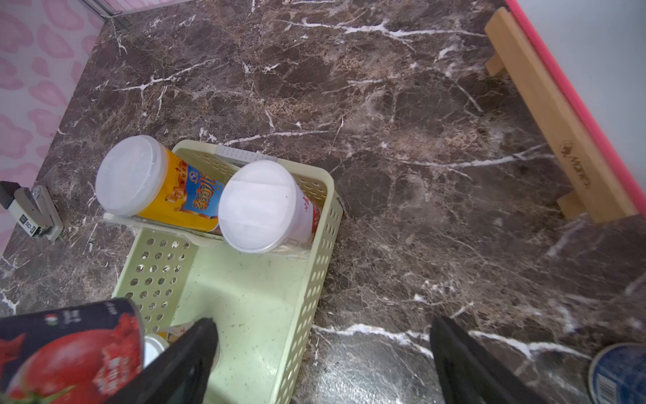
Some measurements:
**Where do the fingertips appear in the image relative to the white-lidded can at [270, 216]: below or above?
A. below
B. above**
A.

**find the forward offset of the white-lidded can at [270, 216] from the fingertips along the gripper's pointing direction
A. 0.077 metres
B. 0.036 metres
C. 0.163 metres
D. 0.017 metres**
A.

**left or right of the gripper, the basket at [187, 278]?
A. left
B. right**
A.

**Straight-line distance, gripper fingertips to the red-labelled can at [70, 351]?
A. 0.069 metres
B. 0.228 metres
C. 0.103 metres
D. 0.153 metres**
D.

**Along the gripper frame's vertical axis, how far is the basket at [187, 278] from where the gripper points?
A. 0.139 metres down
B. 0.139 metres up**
A.

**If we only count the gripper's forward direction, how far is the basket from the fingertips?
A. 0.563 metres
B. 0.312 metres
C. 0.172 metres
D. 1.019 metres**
C.

